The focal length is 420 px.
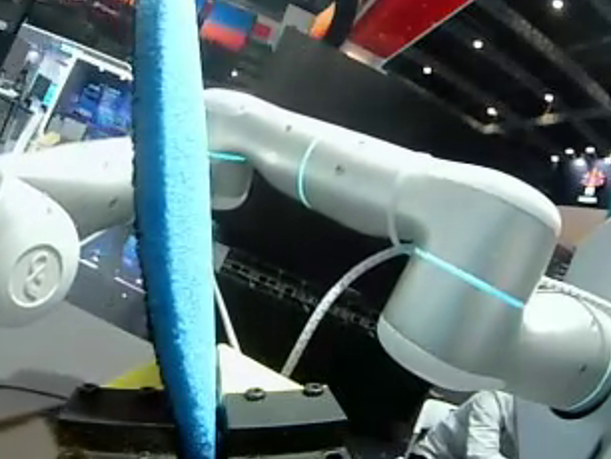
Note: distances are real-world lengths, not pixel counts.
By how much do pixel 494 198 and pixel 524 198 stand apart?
0.027 meters

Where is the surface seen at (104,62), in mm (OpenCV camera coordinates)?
(-2907, -2473, 5391)

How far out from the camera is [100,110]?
5499mm

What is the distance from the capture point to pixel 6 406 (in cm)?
47.4

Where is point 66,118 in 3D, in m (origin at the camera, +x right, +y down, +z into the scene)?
(-3.451, -1.610, 5.316)

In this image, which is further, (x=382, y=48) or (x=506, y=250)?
(x=382, y=48)

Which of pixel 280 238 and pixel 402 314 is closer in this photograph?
pixel 402 314

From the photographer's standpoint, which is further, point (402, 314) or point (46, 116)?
point (46, 116)

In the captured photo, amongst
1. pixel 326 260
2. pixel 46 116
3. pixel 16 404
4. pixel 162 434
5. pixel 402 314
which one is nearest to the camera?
pixel 162 434

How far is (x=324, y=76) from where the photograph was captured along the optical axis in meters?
2.267

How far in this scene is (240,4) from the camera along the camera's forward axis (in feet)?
20.066

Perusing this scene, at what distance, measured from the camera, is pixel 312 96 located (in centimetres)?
227.5

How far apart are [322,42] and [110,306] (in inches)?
96.55

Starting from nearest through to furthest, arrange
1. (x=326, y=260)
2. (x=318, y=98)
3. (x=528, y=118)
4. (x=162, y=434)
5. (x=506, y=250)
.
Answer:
(x=162, y=434)
(x=506, y=250)
(x=318, y=98)
(x=326, y=260)
(x=528, y=118)

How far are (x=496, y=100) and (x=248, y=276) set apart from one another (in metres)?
6.328

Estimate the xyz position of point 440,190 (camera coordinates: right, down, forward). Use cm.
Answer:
(11.6, -3.1, 34.9)

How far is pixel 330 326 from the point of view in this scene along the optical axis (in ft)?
8.291

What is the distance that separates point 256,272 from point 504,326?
218.6cm

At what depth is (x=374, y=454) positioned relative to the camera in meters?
2.288

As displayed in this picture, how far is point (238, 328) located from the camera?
2.396 meters

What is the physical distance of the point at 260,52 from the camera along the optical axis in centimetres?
633.4

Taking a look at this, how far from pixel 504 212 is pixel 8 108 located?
6256mm

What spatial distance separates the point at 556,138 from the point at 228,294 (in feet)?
22.256
